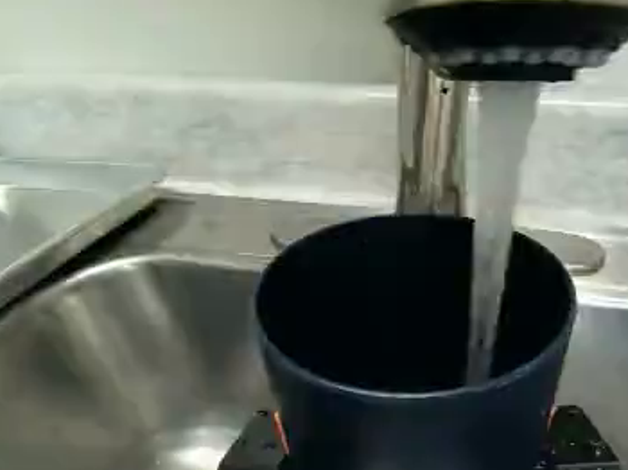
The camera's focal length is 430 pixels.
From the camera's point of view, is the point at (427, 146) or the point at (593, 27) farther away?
The point at (427, 146)

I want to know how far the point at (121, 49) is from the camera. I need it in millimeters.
477 mm

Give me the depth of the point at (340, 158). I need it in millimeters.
413 mm

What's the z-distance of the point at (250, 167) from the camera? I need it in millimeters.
451 mm

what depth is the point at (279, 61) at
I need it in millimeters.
421 mm

